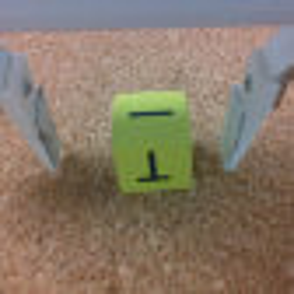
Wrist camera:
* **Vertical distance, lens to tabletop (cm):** 14
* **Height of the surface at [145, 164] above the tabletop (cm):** 2
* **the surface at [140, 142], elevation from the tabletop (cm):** 3
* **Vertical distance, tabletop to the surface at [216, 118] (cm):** 0
